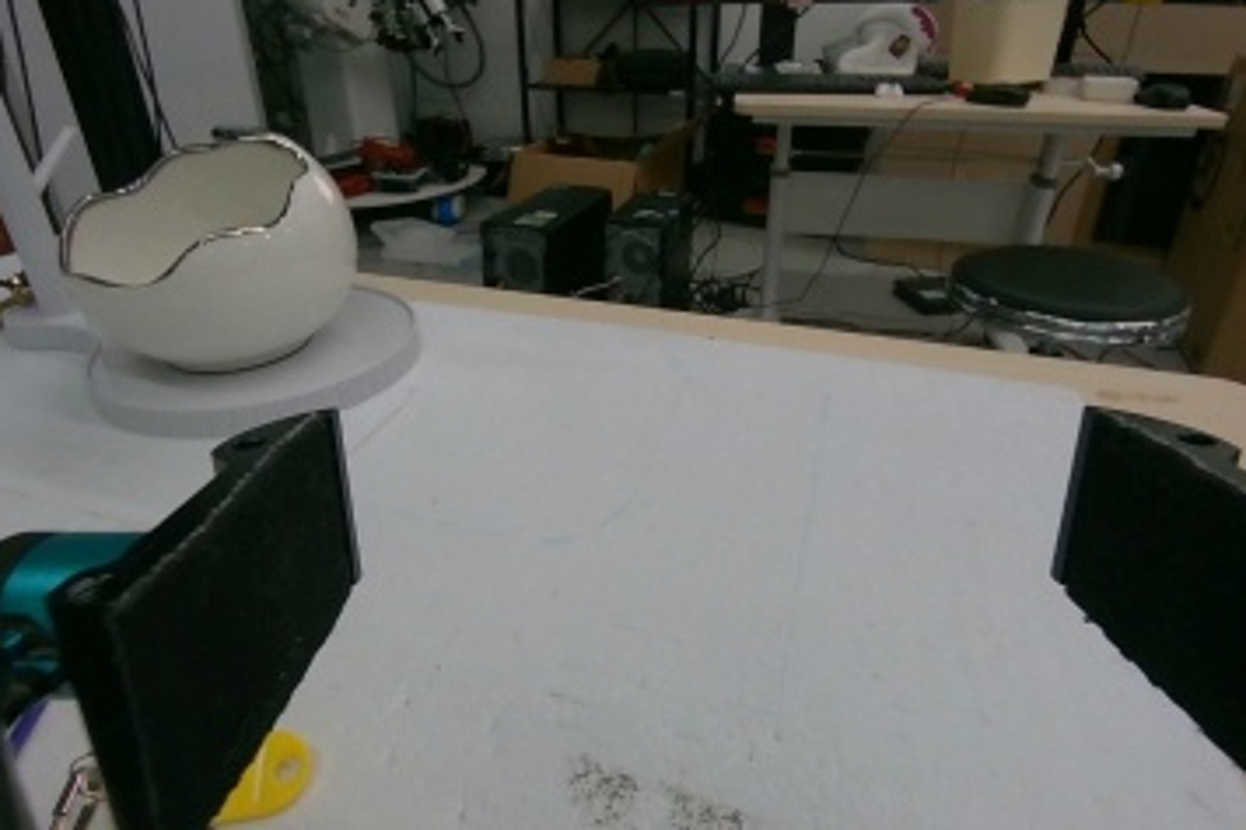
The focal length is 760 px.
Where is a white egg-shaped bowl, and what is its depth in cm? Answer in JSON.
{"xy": [208, 253], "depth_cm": 32.8}
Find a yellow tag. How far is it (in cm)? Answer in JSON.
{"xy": [281, 772], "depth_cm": 20.0}
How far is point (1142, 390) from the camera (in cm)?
43.1
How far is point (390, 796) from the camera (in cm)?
19.8
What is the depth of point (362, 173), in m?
2.81
